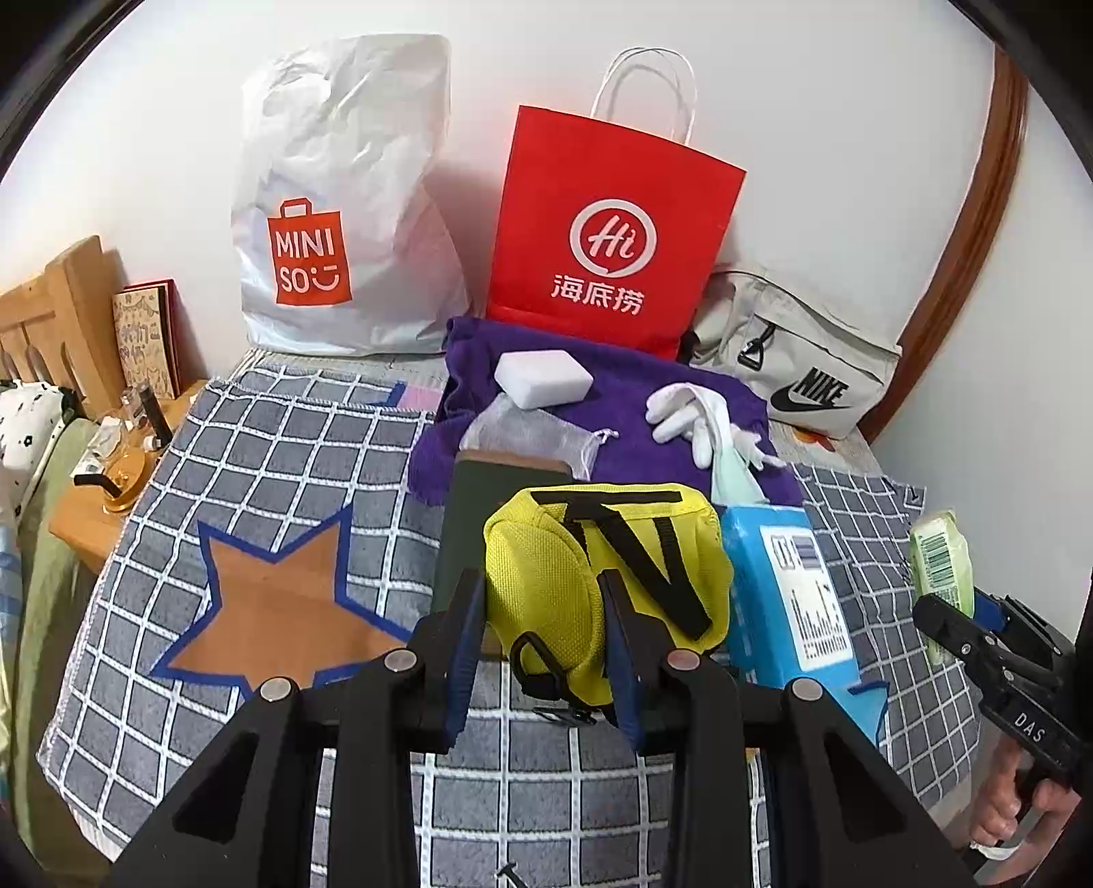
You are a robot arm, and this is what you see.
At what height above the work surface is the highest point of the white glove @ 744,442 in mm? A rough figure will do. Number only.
58

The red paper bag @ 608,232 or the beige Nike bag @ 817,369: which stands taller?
red paper bag

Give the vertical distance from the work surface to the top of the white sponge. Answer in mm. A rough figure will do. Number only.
46

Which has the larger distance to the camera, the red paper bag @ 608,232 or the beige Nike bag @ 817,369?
beige Nike bag

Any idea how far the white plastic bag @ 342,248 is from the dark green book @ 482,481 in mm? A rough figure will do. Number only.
229

